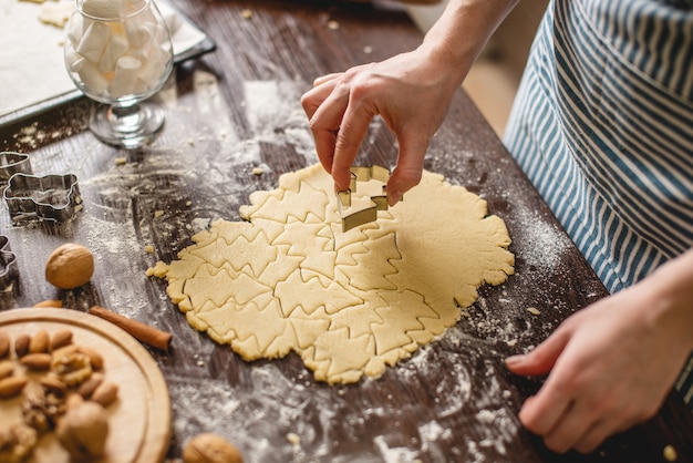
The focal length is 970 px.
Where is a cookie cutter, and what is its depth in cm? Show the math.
Pixel: (371, 205)
Opposite edges: (344, 230), (380, 166)
Apparent span = sqrt((380 - 344)^2 + (230 - 166)^2) = 73 px
Physical span ≈ 6.6 cm
Distance = focal length * physical span / apparent span = 970 * 6.6 / 73 = 87.7 cm
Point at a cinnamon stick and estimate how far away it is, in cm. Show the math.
Pixel: (135, 328)
Opposite edges: (91, 308), (169, 343)
Apparent span = sqrt((169 - 91)^2 + (343 - 308)^2) = 85 px
Physical span ≈ 6.9 cm
Distance = focal length * physical span / apparent span = 970 * 6.9 / 85 = 78.7 cm
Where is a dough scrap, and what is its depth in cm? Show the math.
Pixel: (340, 275)
Opposite edges: (167, 291), (513, 255)
Apparent span = sqrt((513 - 167)^2 + (291 - 255)^2) = 348 px
Physical span ≈ 30.1 cm
Distance = focal length * physical span / apparent span = 970 * 30.1 / 348 = 83.9 cm
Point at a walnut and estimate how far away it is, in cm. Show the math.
Pixel: (42, 407)
Opposite edges: (37, 383), (48, 431)
Apparent span = sqrt((48 - 37)^2 + (431 - 383)^2) = 49 px
Physical span ≈ 3.5 cm
Distance = focal length * physical span / apparent span = 970 * 3.5 / 49 = 69.3 cm
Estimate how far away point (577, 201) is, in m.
0.90
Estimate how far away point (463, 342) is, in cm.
80.6
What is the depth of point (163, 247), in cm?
85.4
